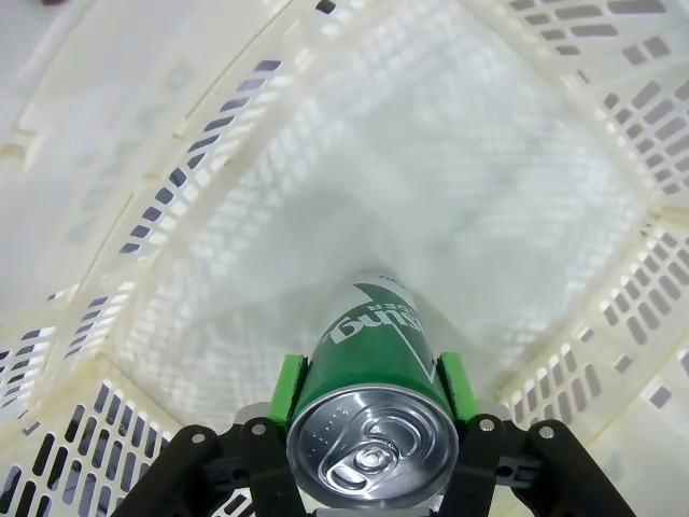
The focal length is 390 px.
### Could you estimate how far point <192, 241> is from the camera in centimetres? Round it. Spell it out.
twenty-three centimetres

### Where along the depth axis is point <104, 419>, counting from the camera in centimetres? Round it. Spell it out.
twenty-one centimetres

### Between point <74, 77> and point <562, 224>, how much farther out is the latter in centimetres? Round it. Spell it out.
sixteen centimetres

### Q: distance between point <192, 241> and point <598, 305> in centimetres? Round it. Spell it out.
twenty-seven centimetres

### What depth does the camera see point <496, 344> at in centimetres? Round it. Spell it out.
twenty-four centimetres

